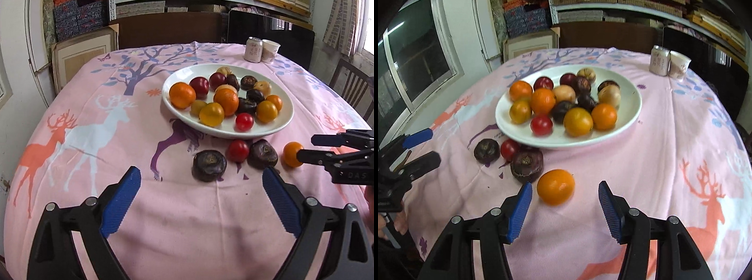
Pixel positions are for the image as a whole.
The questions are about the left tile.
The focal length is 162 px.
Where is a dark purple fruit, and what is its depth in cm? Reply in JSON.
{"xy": [209, 162], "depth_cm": 19.1}
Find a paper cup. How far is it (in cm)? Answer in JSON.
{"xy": [271, 51], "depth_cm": 52.5}
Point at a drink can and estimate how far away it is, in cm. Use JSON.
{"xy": [253, 49], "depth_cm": 52.5}
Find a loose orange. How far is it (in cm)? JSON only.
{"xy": [292, 154], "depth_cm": 19.9}
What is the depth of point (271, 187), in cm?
9.7
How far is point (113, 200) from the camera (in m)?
0.070
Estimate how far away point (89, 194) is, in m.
0.150
